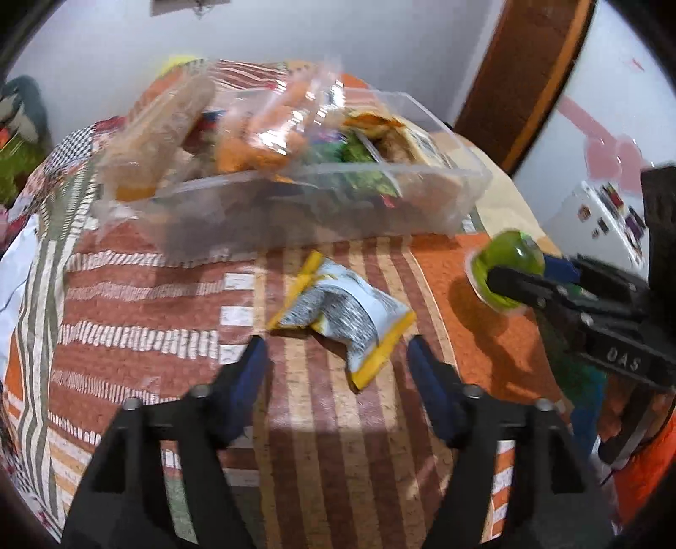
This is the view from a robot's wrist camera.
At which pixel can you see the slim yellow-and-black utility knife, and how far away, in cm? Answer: not in this picture
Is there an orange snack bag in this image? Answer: yes
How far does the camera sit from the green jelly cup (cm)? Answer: ~13.2 centimetres
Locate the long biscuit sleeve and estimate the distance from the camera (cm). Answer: [161, 131], 9.9 centimetres
